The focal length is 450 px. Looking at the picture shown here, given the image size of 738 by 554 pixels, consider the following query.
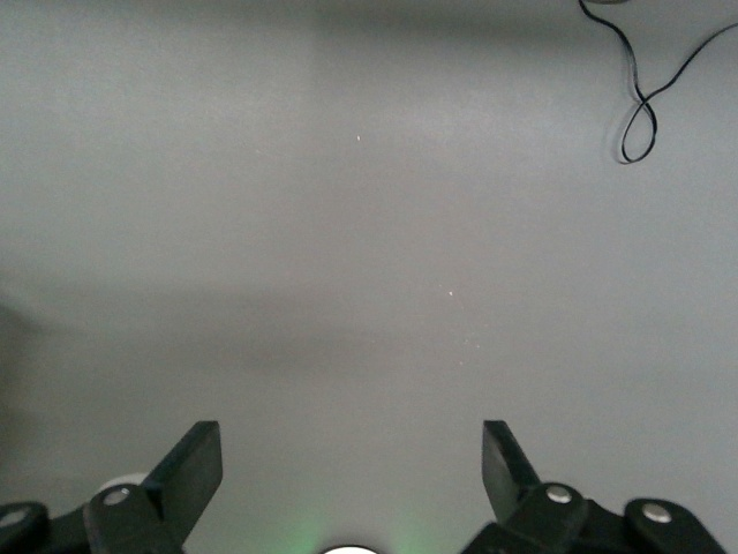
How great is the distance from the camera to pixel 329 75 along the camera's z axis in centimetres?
54.1

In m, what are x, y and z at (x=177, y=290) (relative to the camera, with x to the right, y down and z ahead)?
(-0.266, 0.016, 0.607)

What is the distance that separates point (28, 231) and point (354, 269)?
0.44m

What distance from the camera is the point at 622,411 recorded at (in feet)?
2.08

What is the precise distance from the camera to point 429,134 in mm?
554

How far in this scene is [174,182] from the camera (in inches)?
22.60

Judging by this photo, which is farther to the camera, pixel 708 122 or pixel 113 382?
pixel 113 382

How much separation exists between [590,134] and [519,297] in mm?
222

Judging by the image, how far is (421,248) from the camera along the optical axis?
1.925 feet

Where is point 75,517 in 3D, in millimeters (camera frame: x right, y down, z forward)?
(-71, 57, 106)

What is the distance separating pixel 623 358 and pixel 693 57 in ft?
1.27

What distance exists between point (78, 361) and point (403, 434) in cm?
47.8

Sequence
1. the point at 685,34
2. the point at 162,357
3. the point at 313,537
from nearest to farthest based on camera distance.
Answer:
the point at 685,34, the point at 162,357, the point at 313,537

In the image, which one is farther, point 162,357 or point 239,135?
point 162,357

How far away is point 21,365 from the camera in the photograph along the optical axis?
638mm

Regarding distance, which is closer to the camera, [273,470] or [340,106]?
[340,106]

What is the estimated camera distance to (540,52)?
1.741 ft

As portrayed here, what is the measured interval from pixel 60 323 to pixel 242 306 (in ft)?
0.86

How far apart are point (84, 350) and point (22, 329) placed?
9.1cm

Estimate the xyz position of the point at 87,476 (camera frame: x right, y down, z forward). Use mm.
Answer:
(-436, 302, 676)

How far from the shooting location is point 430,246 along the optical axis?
58.6 cm

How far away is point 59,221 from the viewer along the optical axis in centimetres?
58.8

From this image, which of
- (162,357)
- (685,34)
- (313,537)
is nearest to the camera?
(685,34)
